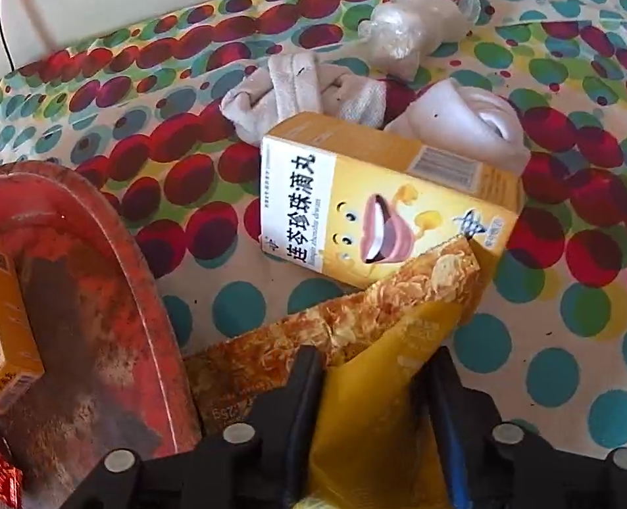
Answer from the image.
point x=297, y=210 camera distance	5.7 inches.
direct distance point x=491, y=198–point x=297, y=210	2.6 inches.
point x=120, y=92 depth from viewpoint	9.6 inches.
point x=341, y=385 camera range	3.9 inches.
